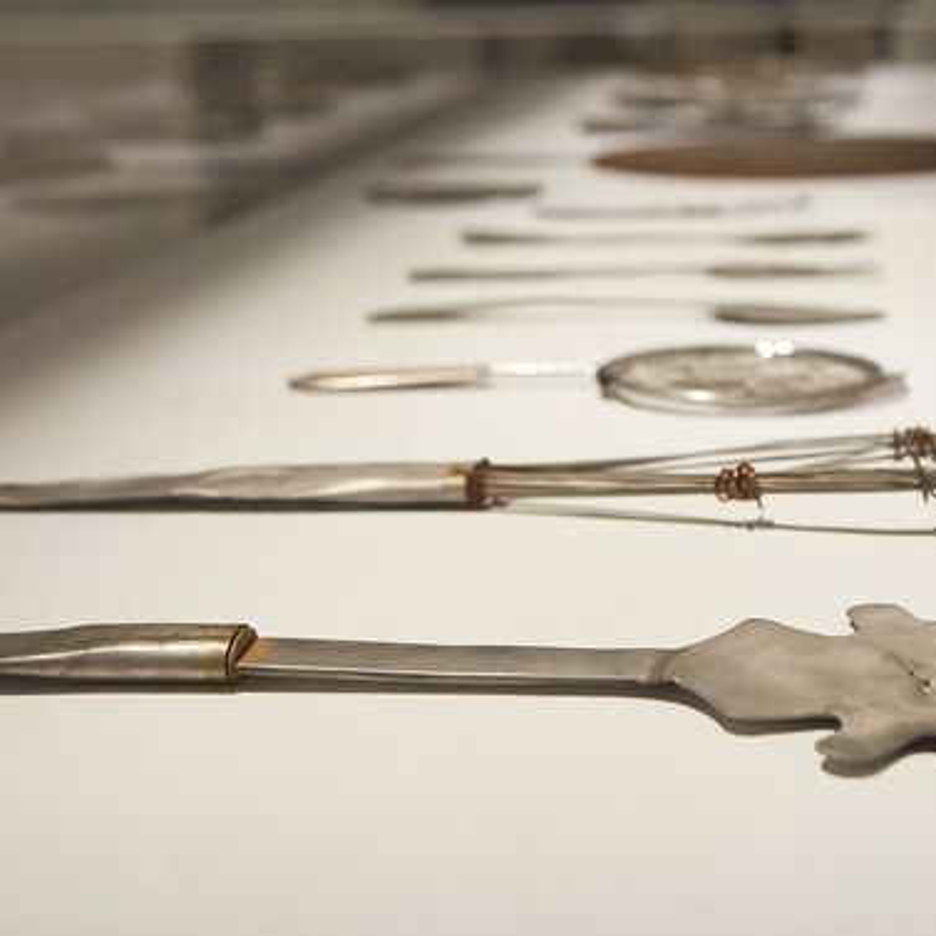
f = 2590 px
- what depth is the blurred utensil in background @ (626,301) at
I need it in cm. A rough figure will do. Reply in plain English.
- The camera is separated from the blurred utensil in background @ (626,301) by 114 cm.
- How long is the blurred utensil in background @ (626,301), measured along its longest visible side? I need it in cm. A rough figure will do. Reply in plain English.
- Measured along its longest side, the blurred utensil in background @ (626,301) is about 21 cm.
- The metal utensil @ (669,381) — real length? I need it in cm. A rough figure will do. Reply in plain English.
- The estimated length of the metal utensil @ (669,381) is 23 cm.
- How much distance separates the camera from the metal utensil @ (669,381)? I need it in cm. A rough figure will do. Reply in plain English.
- The metal utensil @ (669,381) lies at roughly 97 cm from the camera.
